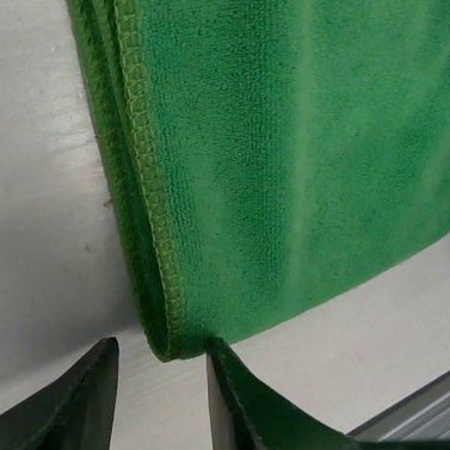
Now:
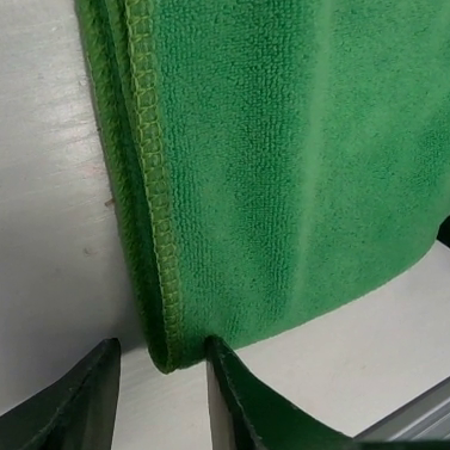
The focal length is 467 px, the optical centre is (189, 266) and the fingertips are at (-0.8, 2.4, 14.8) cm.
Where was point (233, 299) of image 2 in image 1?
[228, 289]
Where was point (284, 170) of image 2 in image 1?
[265, 166]
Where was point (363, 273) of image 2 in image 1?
[352, 266]
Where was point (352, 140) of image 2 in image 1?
[334, 139]
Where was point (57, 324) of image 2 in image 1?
[62, 315]
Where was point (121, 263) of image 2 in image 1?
[120, 258]
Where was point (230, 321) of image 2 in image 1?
[228, 313]
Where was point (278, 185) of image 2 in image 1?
[261, 180]
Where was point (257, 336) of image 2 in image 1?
[254, 328]
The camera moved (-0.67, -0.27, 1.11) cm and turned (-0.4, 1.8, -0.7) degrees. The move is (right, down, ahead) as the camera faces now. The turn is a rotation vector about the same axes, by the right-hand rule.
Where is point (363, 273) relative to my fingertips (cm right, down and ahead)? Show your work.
Match in image 1: (352, 266)
Lens distortion: small
With the camera's turn undone = (352, 266) rotated by (0.4, -1.8, 0.7) degrees = (336, 265)
Shift in x = 336 - 363 = -27 px
Pixels from centre = 336 - 189 = 147 px
Depth = (focal length · move right - pixels from centre · move ahead) / shift = (467 · (-0.67) - 147 · 1.11) / (-27) = (-312.89 - 163.17) / (-27) = -476.06 / (-27) = 17.6 cm
Right of the camera = (x - centre x) · depth / focal length = (363 - 189) · 17.6 / 467 = 6.6 cm
Down from the camera = (y - centre y) · depth / focal length = (273 - 266) · 17.6 / 467 = 0.3 cm
From the fingertips = (right, down, depth) - fingertips = (6.6, 0.3, 17.6) - (-0.8, 2.4, 14.8) = (7.4, -2.1, 2.8) cm
Between the fingers? no
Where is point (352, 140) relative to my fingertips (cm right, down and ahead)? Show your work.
Match in image 1: (334, 139)
Lens distortion: small
With the camera's turn undone = (334, 139) rotated by (0.4, -1.8, 0.7) degrees = (320, 138)
Shift in x = 320 - 352 = -32 px
Pixels from centre = 320 - 189 = 131 px
Depth = (focal length · move right - pixels from centre · move ahead) / shift = (467 · (-0.67) - 131 · 1.11) / (-32) = (-312.89 - 145.41) / (-32) = -458.3 / (-32) = 14.3 cm
Right of the camera = (x - centre x) · depth / focal length = (352 - 189) · 14.3 / 467 = 5.0 cm
Down from the camera = (y - centre y) · depth / focal length = (140 - 266) · 14.3 / 467 = -3.9 cm
From the fingertips = (right, down, depth) - fingertips = (5.0, -3.9, 14.3) - (-0.8, 2.4, 14.8) = (5.8, -6.3, -0.5) cm
Between the fingers? no
